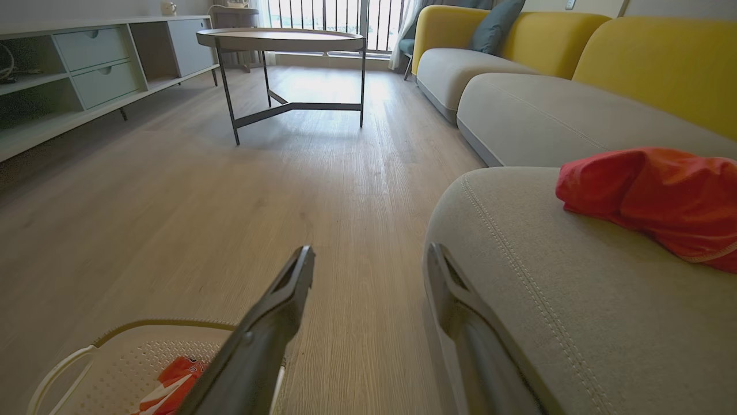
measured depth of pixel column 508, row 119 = 105 cm.
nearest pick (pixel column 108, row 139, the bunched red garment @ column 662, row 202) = The bunched red garment @ column 662, row 202.
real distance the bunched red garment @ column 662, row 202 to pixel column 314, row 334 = 59 cm.
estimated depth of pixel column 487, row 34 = 223 cm.
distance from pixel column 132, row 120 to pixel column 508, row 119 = 202 cm.
